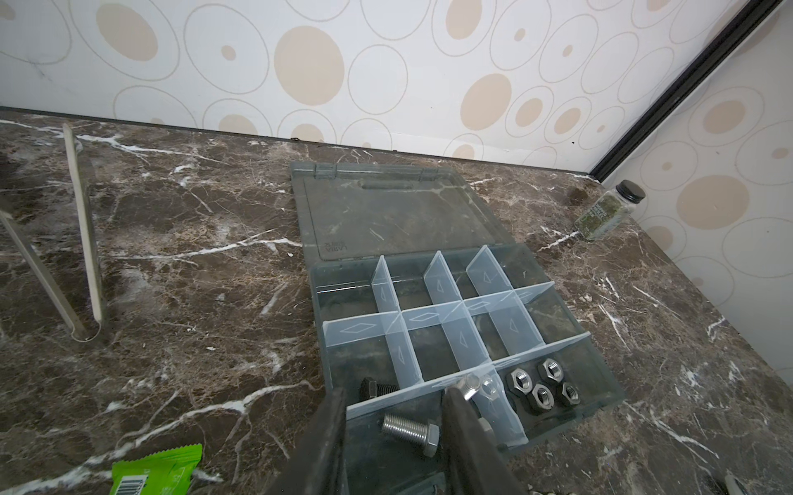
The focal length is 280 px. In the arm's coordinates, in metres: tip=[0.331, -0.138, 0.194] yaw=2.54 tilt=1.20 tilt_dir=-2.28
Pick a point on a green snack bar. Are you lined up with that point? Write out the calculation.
Green snack bar: pixel (155, 475)
Where the gripper would land, going straight down: (330, 468)
Gap right in the picture ≈ -0.118 m
Gap up in the picture ≈ -0.007 m
Picture right, in the arm's axes = (cos(yaw), sin(yaw)) = (cos(2.54), sin(2.54)) = (-0.824, 0.566)
Picture up, in the arm's axes = (-sin(yaw), cos(yaw)) = (-0.566, -0.824)
Move = gap right · picture right + gap up · picture up = -0.118 · (-0.824, 0.566) + (-0.007) · (-0.566, -0.824) = (0.101, -0.061) m
Goal = tip + move = (0.331, -0.138) + (0.101, -0.061) = (0.432, -0.199) m
Distance to move = √(0.101² + (-0.061)²) = 0.118 m
Lined up (within 0.02 m)? 0.118 ≥ 0.02, so no
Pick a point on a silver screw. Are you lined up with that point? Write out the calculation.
Silver screw: pixel (403, 428)
Where the gripper would land, going straight down: (330, 468)
Gap right in the picture ≈ 0.059 m
Gap up in the picture ≈ 0.026 m
Picture right, in the arm's axes = (cos(yaw), sin(yaw)) = (cos(2.54), sin(2.54)) = (-0.824, 0.566)
Picture up, in the arm's axes = (-sin(yaw), cos(yaw)) = (-0.566, -0.824)
Move = gap right · picture right + gap up · picture up = 0.059 · (-0.824, 0.566) + 0.026 · (-0.566, -0.824) = (-0.063, 0.012) m
Goal = tip + move = (0.331, -0.138) + (-0.063, 0.012) = (0.268, -0.126) m
Distance to move = √((-0.063)² + 0.012²) = 0.064 m
Lined up (within 0.02 m)? 0.064 ≥ 0.02, so no
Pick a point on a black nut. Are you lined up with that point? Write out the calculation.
Black nut: pixel (552, 373)
Where the gripper would land, going straight down: (330, 468)
Gap right in the picture ≈ 0.252 m
Gap up in the picture ≈ 0.089 m
Picture right, in the arm's axes = (cos(yaw), sin(yaw)) = (cos(2.54), sin(2.54)) = (-0.824, 0.566)
Picture up, in the arm's axes = (-sin(yaw), cos(yaw)) = (-0.566, -0.824)
Move = gap right · picture right + gap up · picture up = 0.252 · (-0.824, 0.566) + 0.089 · (-0.566, -0.824) = (-0.258, 0.069) m
Goal = tip + move = (0.331, -0.138) + (-0.258, 0.069) = (0.073, -0.069) m
Distance to move = √((-0.258)² + 0.069²) = 0.267 m
Lined up (within 0.02 m)? 0.267 ≥ 0.02, so no
